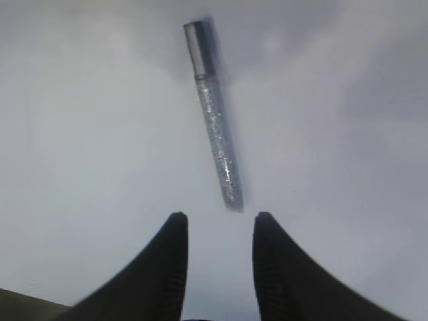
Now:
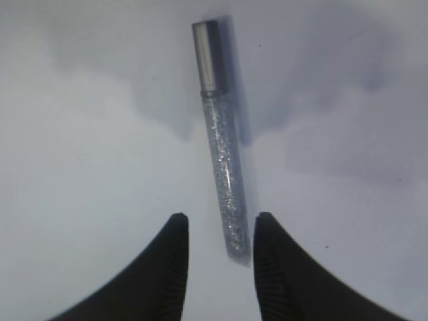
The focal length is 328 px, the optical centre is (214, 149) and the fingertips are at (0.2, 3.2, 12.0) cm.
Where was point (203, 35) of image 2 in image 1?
[192, 33]
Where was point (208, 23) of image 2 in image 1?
[195, 24]
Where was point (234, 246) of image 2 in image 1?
[229, 196]
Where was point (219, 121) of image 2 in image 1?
[209, 97]
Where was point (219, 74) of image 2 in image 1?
[207, 64]
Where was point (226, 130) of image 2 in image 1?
[215, 103]
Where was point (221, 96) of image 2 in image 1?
[209, 78]
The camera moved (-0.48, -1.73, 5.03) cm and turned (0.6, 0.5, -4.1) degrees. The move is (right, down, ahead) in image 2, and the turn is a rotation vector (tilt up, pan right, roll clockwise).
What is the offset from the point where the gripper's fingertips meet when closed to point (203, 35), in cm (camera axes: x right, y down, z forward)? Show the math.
Same point in image 1: (192, 33)
Lens distortion: small
With the camera's turn undone = (192, 33) rotated by (-0.6, -0.5, 4.1) degrees = (197, 35)
Disparity in x = 197 - 203 = -6 px, too small to triangulate
Estimated depth ~ 14.9 cm
Right of the camera = (x - centre x) * depth / focal length = (203 - 214) * 14.9 / 328 = -0.5 cm
Down from the camera = (y - centre y) * depth / focal length = (35 - 149) * 14.9 / 328 = -5.2 cm
Offset = (right, down, depth) - fingertips = (-0.5, -5.2, 14.9) - (0.2, 3.2, 12.0) = (-0.7, -8.4, 2.9) cm
Would the fingertips close on that exact spot? no
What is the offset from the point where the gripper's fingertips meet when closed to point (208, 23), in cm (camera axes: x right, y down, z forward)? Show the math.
Same point in image 1: (195, 24)
Lens distortion: small
With the camera's turn undone = (195, 24) rotated by (-0.6, -0.5, 4.1) degrees = (201, 27)
Disparity in x = 201 - 208 = -7 px, too small to triangulate
Estimated depth ~ 14.8 cm
Right of the camera = (x - centre x) * depth / focal length = (208 - 214) * 14.8 / 328 = -0.3 cm
Down from the camera = (y - centre y) * depth / focal length = (23 - 149) * 14.8 / 328 = -5.7 cm
Offset = (right, down, depth) - fingertips = (-0.3, -5.7, 14.8) - (0.2, 3.2, 12.0) = (-0.5, -8.9, 2.8) cm
Would the fingertips close on that exact spot? no
